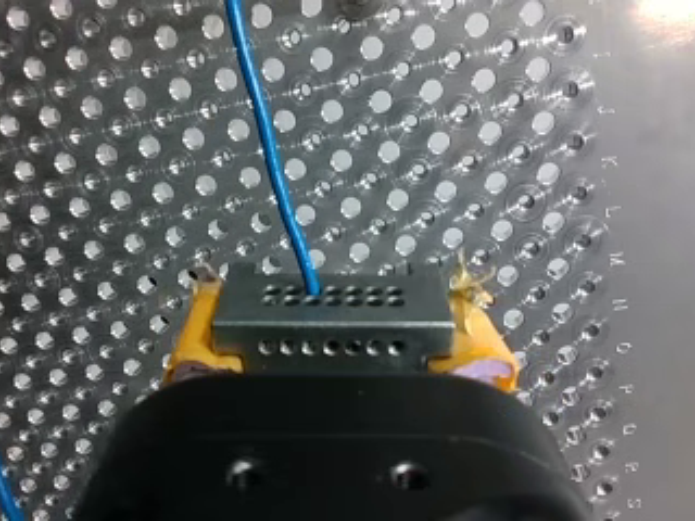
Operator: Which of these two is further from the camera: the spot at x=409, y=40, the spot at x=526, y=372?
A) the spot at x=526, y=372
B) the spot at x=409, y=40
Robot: A
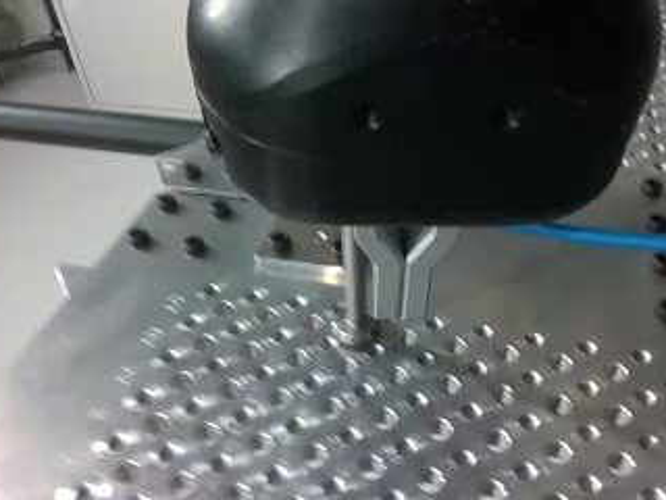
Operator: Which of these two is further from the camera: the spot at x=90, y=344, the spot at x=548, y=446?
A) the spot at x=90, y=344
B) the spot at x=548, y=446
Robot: A
